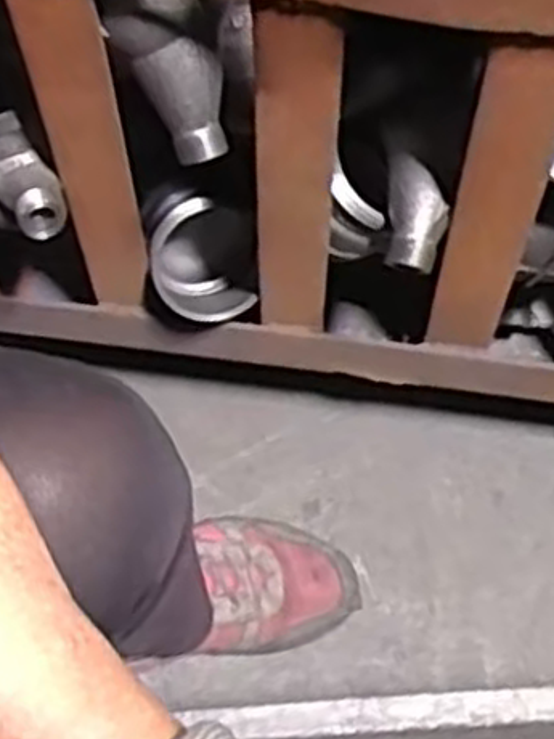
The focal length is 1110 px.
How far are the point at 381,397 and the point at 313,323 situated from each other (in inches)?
6.23

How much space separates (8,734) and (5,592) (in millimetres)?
40

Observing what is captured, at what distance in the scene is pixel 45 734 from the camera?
30.9cm

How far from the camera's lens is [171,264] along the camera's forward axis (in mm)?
740

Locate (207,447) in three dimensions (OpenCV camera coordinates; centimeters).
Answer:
(-5.2, 5.7, 84.4)

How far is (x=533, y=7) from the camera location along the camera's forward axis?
425mm

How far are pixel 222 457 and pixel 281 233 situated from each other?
0.270m

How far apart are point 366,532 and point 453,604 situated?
0.077 metres

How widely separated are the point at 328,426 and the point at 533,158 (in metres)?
0.372

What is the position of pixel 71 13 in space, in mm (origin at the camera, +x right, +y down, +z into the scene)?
(-91, -157, 472)

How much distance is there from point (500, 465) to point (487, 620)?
11.3cm

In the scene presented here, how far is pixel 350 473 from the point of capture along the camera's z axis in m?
0.844

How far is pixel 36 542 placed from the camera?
352mm

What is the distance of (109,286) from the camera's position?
70.8cm

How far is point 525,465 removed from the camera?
844 mm

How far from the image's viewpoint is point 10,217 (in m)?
0.609

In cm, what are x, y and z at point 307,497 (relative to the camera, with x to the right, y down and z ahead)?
(2.2, 9.3, 84.0)

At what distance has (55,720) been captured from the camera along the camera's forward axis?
1.018 feet
